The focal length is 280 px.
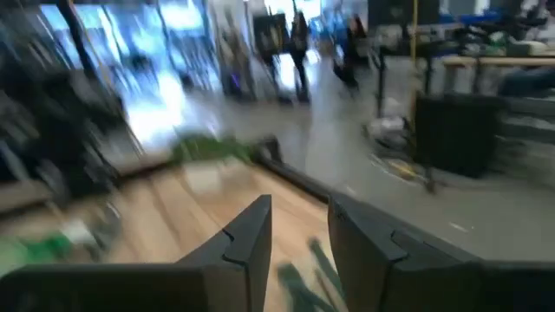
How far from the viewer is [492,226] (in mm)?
1665

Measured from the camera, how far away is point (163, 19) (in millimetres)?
4319

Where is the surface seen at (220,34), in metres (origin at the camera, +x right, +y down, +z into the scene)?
(-0.885, -1.982, 4.493)

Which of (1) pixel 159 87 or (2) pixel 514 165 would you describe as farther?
(1) pixel 159 87

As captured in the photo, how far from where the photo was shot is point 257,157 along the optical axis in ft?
2.30

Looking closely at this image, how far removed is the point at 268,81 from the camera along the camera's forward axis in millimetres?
4716

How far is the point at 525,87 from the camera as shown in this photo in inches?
93.41

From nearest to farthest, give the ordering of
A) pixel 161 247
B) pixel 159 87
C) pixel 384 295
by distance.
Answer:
pixel 384 295 < pixel 161 247 < pixel 159 87

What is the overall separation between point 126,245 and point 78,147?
25.9cm

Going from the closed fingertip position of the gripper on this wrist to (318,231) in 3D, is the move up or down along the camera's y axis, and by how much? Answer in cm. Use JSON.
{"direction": "down", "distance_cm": 9.9}

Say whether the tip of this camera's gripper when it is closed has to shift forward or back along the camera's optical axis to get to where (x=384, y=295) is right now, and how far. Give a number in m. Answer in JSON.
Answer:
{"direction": "back", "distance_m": 0.045}

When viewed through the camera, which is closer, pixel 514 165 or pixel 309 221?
pixel 309 221

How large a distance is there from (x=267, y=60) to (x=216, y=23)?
979 mm

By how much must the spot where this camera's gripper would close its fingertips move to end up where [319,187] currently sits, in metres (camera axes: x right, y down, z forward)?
(0.074, 0.039, 0.434)

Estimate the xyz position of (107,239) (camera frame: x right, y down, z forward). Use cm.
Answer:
(-27.2, 13.2, 45.0)

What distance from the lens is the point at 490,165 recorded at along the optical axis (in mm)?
2269

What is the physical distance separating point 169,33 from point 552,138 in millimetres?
4829

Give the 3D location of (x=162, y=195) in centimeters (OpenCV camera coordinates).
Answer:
(-23.9, 8.0, 59.3)

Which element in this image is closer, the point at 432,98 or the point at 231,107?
the point at 432,98

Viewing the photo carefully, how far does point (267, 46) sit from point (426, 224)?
3.62 metres

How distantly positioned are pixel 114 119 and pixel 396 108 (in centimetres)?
337.3

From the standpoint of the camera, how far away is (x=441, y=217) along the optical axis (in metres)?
1.78

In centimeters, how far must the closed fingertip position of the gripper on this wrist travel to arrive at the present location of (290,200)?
43.2

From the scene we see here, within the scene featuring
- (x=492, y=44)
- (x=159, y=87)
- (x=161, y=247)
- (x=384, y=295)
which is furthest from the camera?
(x=159, y=87)

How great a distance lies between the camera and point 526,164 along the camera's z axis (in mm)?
2256

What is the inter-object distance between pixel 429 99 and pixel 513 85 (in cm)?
88.7

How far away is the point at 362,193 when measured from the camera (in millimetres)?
2112
